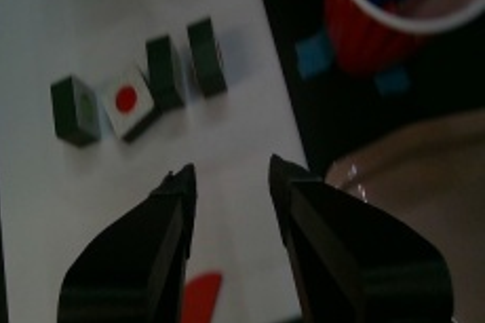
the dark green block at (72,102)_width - 35 millimeters.
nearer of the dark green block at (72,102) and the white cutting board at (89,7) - The dark green block.
